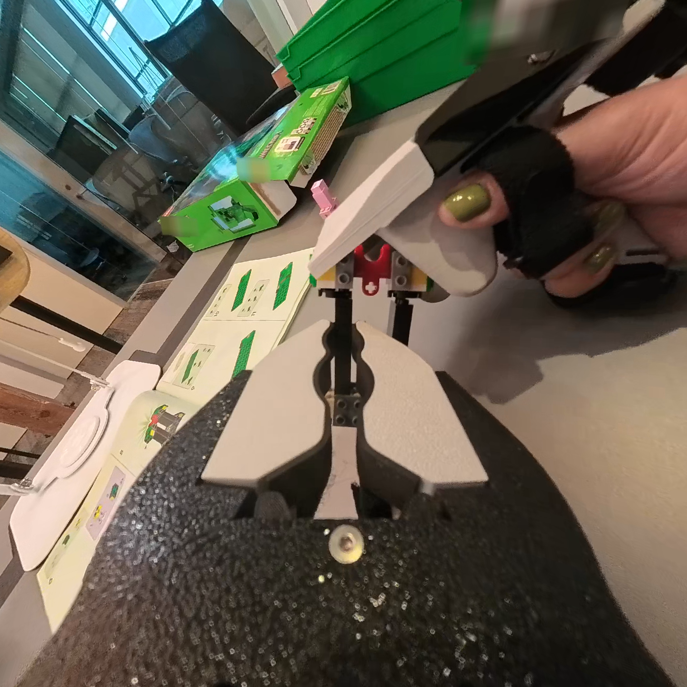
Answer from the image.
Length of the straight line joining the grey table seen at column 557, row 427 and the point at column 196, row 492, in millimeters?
about 147 mm
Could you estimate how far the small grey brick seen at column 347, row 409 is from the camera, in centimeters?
about 13.5 cm
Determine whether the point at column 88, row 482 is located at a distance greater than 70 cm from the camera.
nope
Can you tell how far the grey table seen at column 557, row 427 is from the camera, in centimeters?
about 13.2 cm
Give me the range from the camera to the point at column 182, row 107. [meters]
about 3.003 m
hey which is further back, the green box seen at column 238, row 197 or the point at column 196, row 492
the green box seen at column 238, row 197
